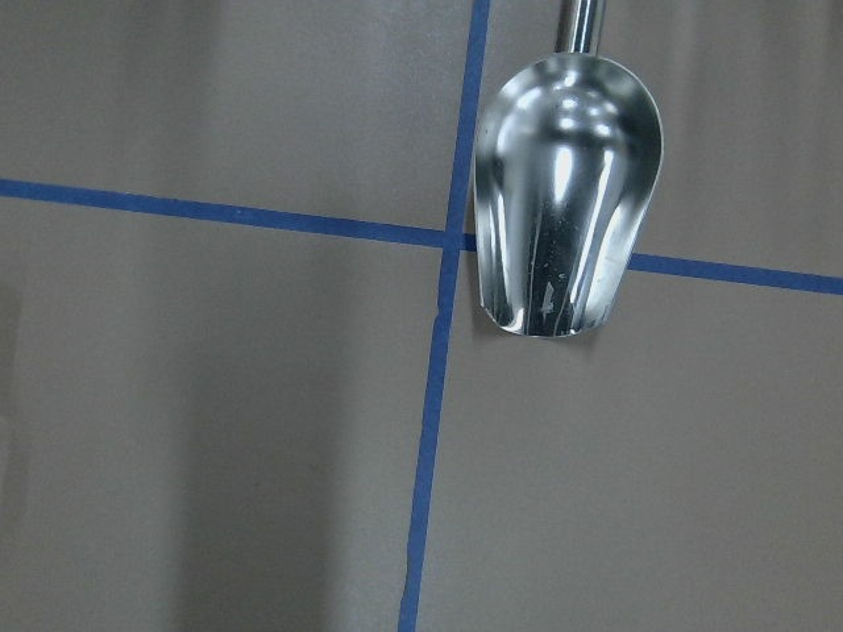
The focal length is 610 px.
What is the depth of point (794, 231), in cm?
35.3
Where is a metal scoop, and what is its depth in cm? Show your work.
Location: (569, 134)
Opposite edges: (474, 168), (657, 168)
Span in pixels = 657 - 474 = 183 px
Physical span ≈ 9.4 cm
Depth = focal length * physical span / span in pixels = 610 * 9.4 / 183 = 31.3 cm
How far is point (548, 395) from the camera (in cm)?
34.9
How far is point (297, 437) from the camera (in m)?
0.346
